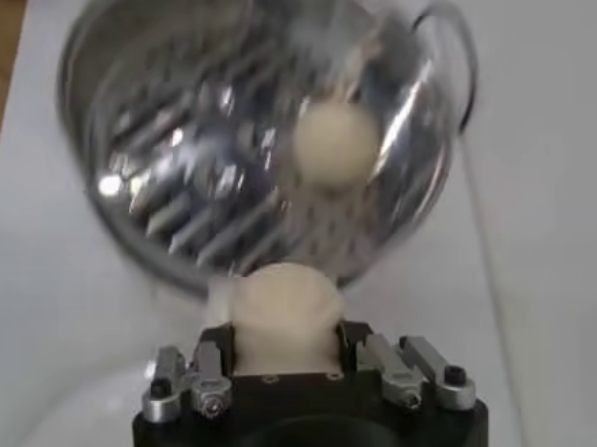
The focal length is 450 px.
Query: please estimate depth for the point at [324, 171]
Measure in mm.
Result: 379 millimetres.
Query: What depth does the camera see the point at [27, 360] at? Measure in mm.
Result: 417 millimetres.
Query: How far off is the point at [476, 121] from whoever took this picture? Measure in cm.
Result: 68.3 centimetres.
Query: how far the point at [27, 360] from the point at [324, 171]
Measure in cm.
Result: 34.0 centimetres.
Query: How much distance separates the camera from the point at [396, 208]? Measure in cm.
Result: 35.8 centimetres.
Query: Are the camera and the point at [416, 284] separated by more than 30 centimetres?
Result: Yes.
